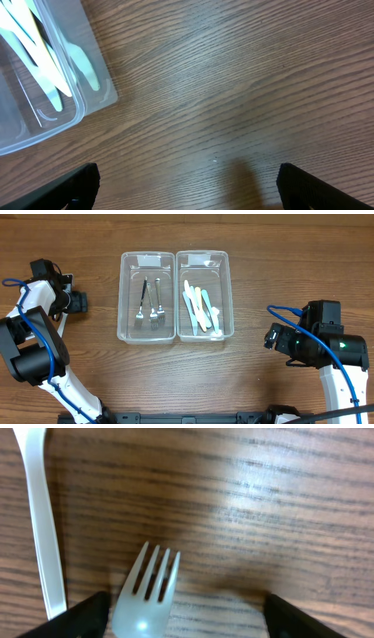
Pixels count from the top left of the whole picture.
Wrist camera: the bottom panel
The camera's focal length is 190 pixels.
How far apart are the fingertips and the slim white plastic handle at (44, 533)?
I estimate 76 mm.

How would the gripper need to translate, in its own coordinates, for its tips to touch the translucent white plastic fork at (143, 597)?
21 mm to the left, 3 mm up and 1 mm back.

